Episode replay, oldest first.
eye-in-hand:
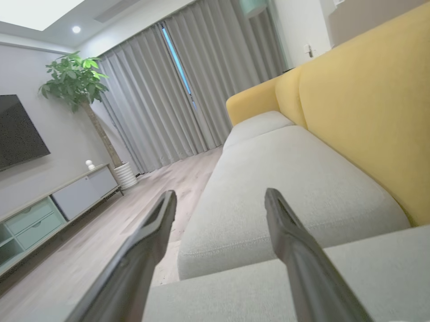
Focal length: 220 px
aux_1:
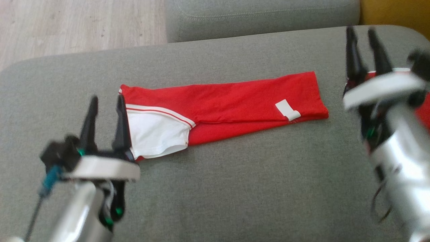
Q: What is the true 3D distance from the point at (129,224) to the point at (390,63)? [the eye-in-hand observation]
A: 6.4 ft
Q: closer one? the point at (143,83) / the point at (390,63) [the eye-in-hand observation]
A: The point at (390,63)
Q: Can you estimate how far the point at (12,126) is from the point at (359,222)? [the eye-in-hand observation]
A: 9.8 ft
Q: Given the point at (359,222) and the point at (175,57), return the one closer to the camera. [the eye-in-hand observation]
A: The point at (359,222)
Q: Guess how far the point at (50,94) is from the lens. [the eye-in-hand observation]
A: 9.4 ft
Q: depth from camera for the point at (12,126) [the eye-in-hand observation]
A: 7.3 ft
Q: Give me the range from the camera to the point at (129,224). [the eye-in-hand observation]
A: 6.1 ft
